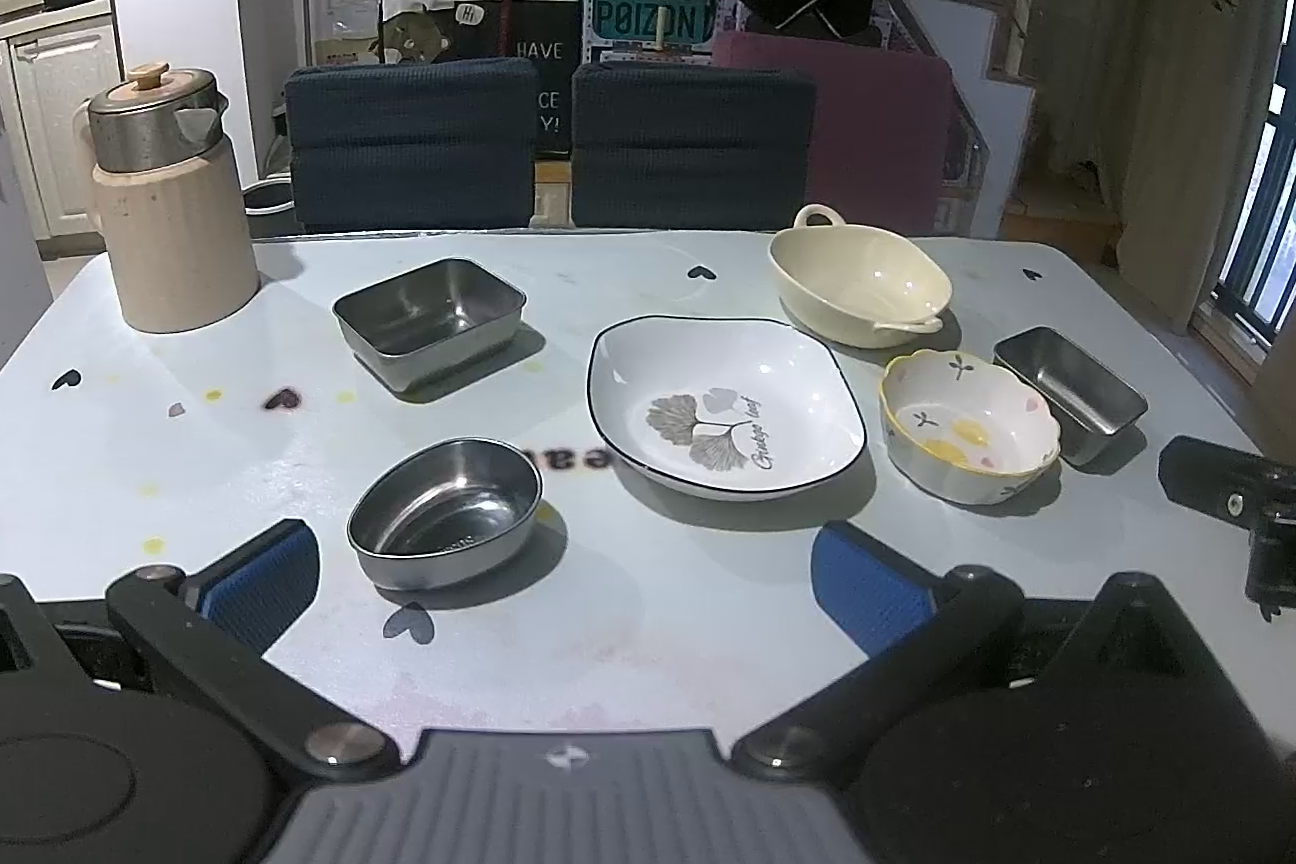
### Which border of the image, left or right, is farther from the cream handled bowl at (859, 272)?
Left

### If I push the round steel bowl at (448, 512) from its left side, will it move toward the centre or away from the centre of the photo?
Toward the centre

